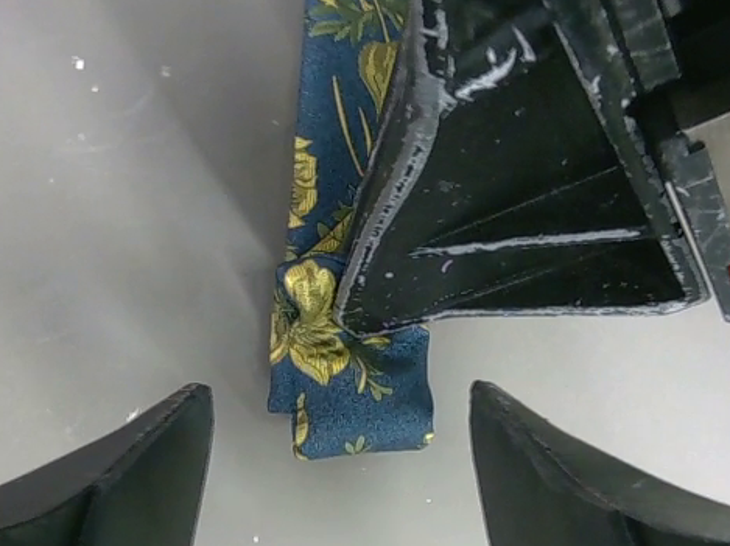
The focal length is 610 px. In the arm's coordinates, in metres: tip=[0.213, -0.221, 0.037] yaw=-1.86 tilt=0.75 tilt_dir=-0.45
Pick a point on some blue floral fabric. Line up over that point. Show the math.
Blue floral fabric: at (355, 395)
Going straight down, the gripper lands at: (334, 389)
Error right in the image: about 0.005 m
Error up in the image: about -0.002 m
Image right, in the arm's axes = (cos(yaw), sin(yaw)) = (cos(-1.86), sin(-1.86)) = (-0.285, -0.958)
Image up, in the arm's axes = (-sin(yaw), cos(yaw)) = (0.958, -0.285)
Move = error right * image right + error up * image up = 0.005 * (-0.285, -0.958) + (-0.002) * (0.958, -0.285) = (-0.003, -0.004) m
New position = tip + move = (0.213, -0.221) + (-0.003, -0.004) = (0.210, -0.225) m
Length of the move = sqrt((-0.003)^2 + (-0.004)^2) = 0.005 m
Already lined up (within 0.02 m)? 0.005 < 0.02, so yes
